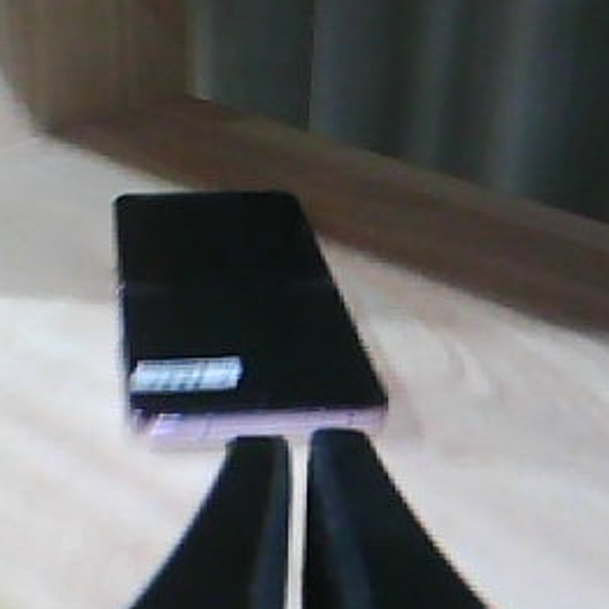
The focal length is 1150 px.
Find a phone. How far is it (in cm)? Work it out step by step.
Location: (238, 303)
Edge pixels: (121, 321), (346, 310)
Span in the image = sqrt((346 - 121)^2 + (321 - 310)^2) = 225 px
Actual span ≈ 7.7 cm
Depth = focal length * actual span / span in the image = 1150 * 7.7 / 225 = 39.4 cm
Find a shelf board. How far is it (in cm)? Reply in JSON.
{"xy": [598, 479], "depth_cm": 32.3}
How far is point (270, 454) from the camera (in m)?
0.108
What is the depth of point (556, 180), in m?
0.563
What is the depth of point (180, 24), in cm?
59.7
